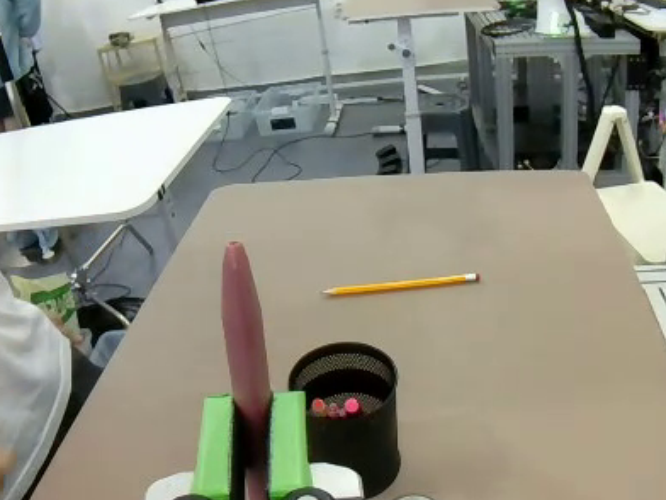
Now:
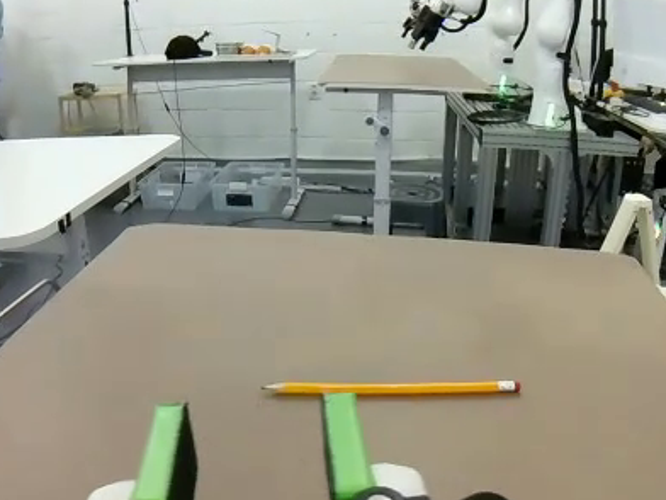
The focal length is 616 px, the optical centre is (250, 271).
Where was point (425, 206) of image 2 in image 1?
[453, 115]
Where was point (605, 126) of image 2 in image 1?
[607, 28]
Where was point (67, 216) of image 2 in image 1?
[162, 187]
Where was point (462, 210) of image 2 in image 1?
[489, 111]
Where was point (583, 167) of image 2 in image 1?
[591, 67]
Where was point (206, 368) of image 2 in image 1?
[286, 286]
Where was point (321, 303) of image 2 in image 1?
[355, 234]
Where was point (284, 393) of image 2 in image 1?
[336, 294]
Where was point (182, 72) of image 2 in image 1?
[213, 12]
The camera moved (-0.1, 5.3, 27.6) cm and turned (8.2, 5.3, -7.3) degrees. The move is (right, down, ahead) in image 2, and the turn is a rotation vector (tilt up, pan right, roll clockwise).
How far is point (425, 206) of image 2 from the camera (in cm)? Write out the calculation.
In image 1: (453, 115)
Lens distortion: too large to triangulate
Depth by eye ~ 228.1 cm
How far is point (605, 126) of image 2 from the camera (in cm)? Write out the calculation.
In image 1: (607, 28)
Lens distortion: too large to triangulate
Depth by eye ~ 188.2 cm
